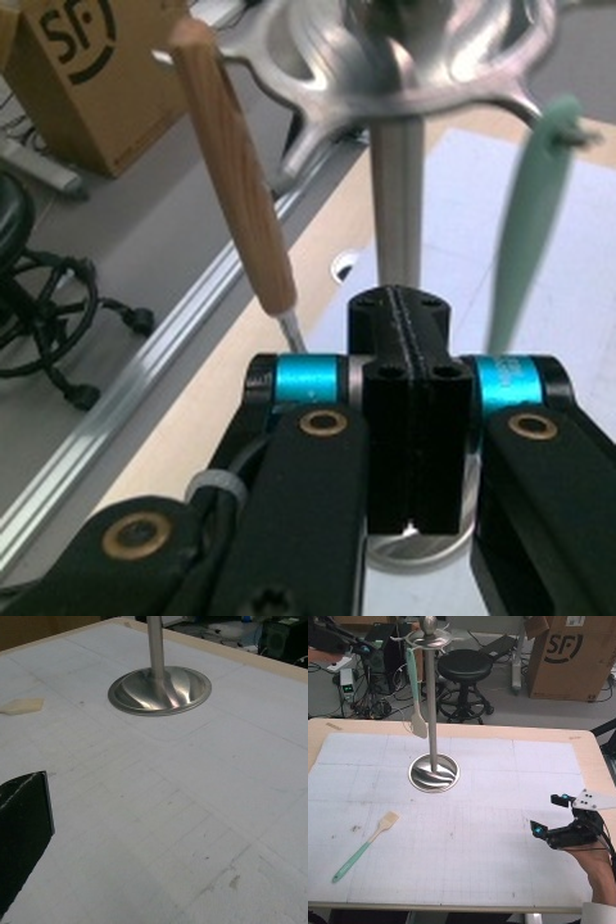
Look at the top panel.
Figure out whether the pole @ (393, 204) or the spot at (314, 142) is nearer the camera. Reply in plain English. Between the pole @ (393, 204) and the spot at (314, 142), the nearer to the camera turns out to be the spot at (314, 142).
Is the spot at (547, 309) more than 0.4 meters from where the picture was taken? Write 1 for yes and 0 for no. 1
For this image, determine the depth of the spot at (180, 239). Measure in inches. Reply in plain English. The spot at (180, 239) lies at roughly 61.0 inches from the camera.
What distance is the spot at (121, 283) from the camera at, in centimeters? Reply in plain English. The camera sees the spot at (121, 283) at a depth of 149.2 centimeters.
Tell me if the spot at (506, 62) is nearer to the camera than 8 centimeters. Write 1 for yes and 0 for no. 0
